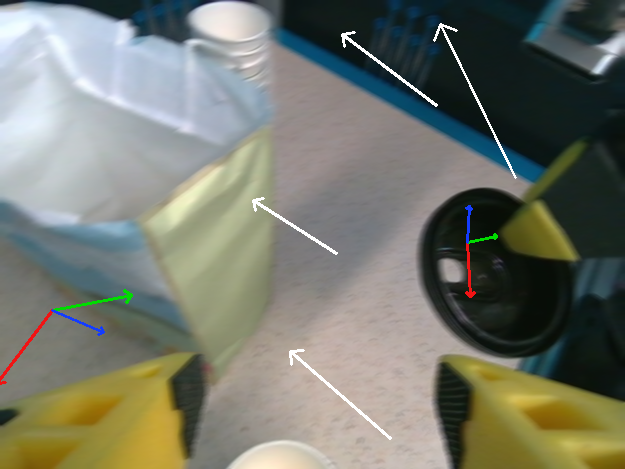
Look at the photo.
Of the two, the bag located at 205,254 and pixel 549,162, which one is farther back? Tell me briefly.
Pixel 549,162.
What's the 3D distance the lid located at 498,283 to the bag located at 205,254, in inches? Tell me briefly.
Roughly 6.6 inches.
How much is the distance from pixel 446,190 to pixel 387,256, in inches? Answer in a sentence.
The distance is about 6.5 inches.
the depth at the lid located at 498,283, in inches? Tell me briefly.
Around 8.3 inches.
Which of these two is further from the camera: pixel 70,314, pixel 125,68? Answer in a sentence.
Pixel 70,314 is the farther one.
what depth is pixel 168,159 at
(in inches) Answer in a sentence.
It's 12.3 inches away.
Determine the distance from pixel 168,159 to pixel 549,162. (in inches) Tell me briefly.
About 23.9 inches apart.
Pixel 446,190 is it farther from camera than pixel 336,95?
No
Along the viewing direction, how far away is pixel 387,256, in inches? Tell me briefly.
19.3 inches from the camera.
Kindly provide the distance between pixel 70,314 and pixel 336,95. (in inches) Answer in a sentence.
I'd say 20.9 inches.
